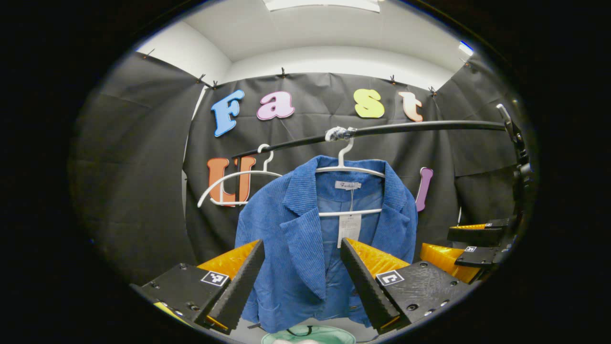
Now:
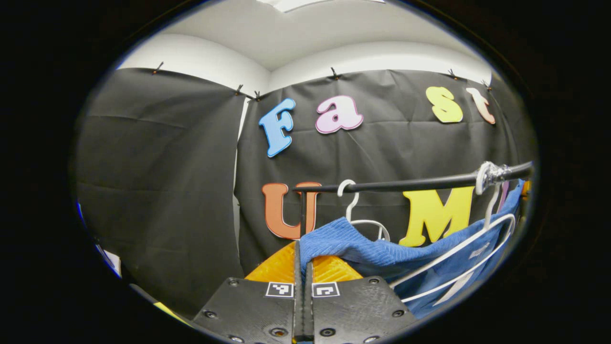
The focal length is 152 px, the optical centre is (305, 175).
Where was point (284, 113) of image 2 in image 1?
[234, 102]
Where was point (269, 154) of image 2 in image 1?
[216, 134]
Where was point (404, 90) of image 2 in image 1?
[335, 90]
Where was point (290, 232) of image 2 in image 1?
[228, 199]
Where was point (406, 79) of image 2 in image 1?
[341, 81]
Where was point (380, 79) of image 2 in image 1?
[318, 80]
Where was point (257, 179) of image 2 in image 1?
[204, 155]
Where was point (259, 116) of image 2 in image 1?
[212, 102]
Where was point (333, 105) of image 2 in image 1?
[274, 98]
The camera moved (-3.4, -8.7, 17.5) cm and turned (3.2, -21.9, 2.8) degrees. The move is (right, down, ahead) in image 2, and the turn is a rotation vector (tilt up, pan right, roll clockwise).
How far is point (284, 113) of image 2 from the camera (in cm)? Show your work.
Match in image 1: (234, 102)
Lens distortion: too large to triangulate
Depth ≈ 73.5 cm
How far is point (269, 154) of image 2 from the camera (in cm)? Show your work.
Match in image 1: (216, 134)
Lens distortion: too large to triangulate
Depth ≈ 73.8 cm
